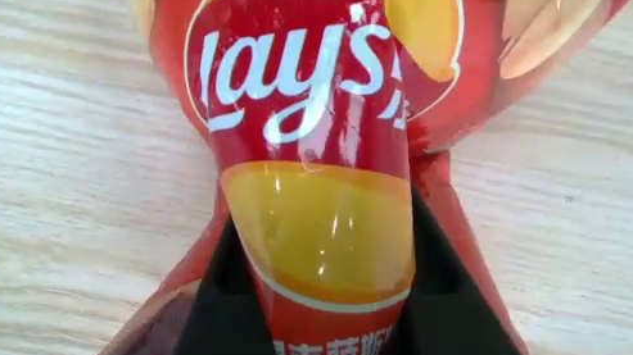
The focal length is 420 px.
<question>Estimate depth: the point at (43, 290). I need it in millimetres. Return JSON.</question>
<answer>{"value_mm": 153}</answer>
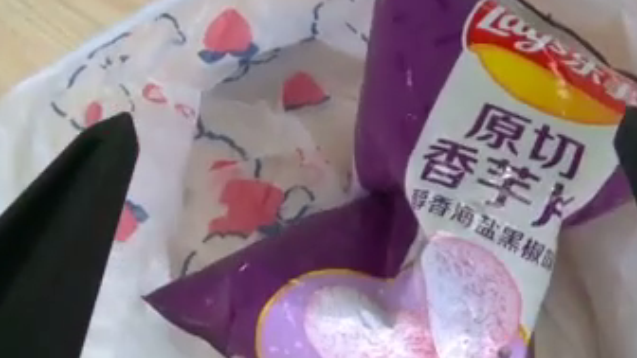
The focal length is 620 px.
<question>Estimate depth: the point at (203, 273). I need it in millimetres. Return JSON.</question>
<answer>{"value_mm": 230}</answer>
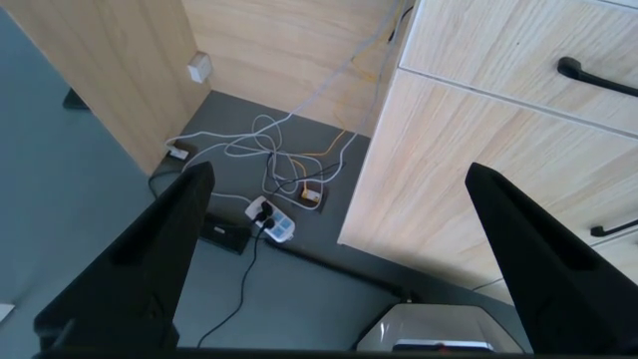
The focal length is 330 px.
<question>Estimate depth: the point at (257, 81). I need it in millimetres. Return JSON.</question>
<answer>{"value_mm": 1139}</answer>
